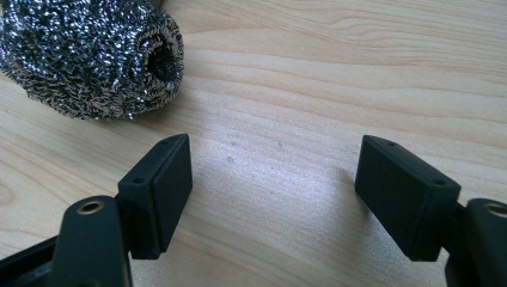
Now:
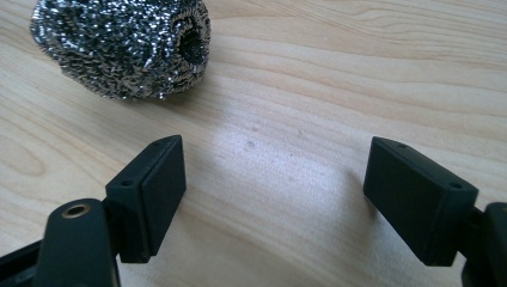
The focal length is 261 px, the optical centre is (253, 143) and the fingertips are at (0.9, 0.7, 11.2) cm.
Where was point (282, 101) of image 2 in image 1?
[261, 113]
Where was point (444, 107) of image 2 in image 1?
[421, 111]
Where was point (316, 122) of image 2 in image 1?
[295, 133]
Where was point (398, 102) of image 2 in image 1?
[377, 109]
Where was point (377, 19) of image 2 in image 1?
[352, 27]
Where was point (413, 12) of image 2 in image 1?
[386, 19]
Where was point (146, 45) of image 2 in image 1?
[112, 66]
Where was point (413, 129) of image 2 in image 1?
[392, 135]
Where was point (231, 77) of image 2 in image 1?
[208, 91]
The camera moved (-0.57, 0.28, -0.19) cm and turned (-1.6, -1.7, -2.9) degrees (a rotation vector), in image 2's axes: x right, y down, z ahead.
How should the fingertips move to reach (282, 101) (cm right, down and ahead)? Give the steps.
In image 1: (261, 113)
Lens distortion: small
Corrected for the turn = (261, 113) rotated by (1.6, 1.7, 2.9) degrees = (271, 106)
Parallax in x = 271 − 282 = -11 px
Pixels from centre = 271 − 253 = 18 px
Depth = (focal length × move right − pixels from centre × move ahead) ÷ parallax = (261 × (-0.57) − 18 × (-0.19)) ÷ (-11) = (-148.77 − (-3.42)) ÷ (-11) = -145.35 ÷ (-11) = 13.2 cm
Right of the camera = (x − centre x) × depth ÷ focal length = (282 − 253) × 13.2 ÷ 261 = 1.5 cm
Down from the camera = (y − centre y) × depth ÷ focal length = (101 − 143) × 13.2 ÷ 261 = -2.1 cm
Offset = (right, down, depth) − fingertips = (1.5, -2.1, 13.2) − (0.9, 0.7, 11.2) = (0.6, -2.8, 2.0) cm
If I closed now, would that point be between the fingertips? no
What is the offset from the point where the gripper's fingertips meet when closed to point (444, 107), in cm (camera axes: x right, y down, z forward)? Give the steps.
In image 1: (421, 111)
Lens distortion: small
Corrected for the turn = (421, 111) rotated by (1.6, 1.7, 2.9) degrees = (434, 112)
Parallax in x = 434 − 444 = -10 px
Pixels from centre = 434 − 253 = 181 px
Depth = (focal length × move right − pixels from centre × move ahead) ÷ parallax = (261 × (-0.57) − 181 × (-0.19)) ÷ (-10) = (-148.77 − (-34.39)) ÷ (-10) = -114.38 ÷ (-10) = 11.4 cm
Right of the camera = (x − centre x) × depth ÷ focal length = (444 − 253) × 11.4 ÷ 261 = 8.3 cm
Down from the camera = (y − centre y) × depth ÷ focal length = (107 − 143) × 11.4 ÷ 261 = -1.6 cm
Offset = (right, down, depth) − fingertips = (8.3, -1.6, 11.4) − (0.9, 0.7, 11.2) = (7.4, -2.3, 0.2) cm
If I closed now, would that point be between the fingertips? no
